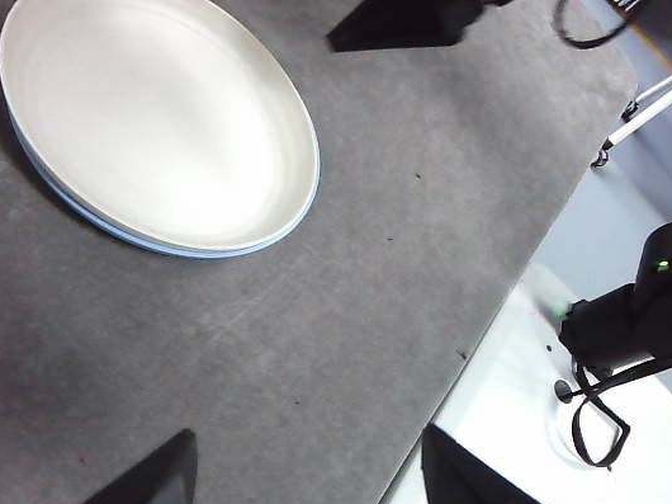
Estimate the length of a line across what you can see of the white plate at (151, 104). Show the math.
True size ≈ 19.9 cm
Edge pixels: (17, 127), (312, 127)
Size in pixels = 312 − 17 = 295 px
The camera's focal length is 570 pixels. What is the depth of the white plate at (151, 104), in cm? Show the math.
Depth = focal length × true size / size in pixels = 570 × 19.9 / 295 = 38.5 cm
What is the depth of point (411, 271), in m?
0.45
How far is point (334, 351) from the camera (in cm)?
38.9
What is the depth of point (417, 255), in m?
0.46
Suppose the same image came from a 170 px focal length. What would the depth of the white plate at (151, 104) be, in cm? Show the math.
Depth = focal length × true size / size in pixels = 170 × 19.9 / 295 = 11.5 cm
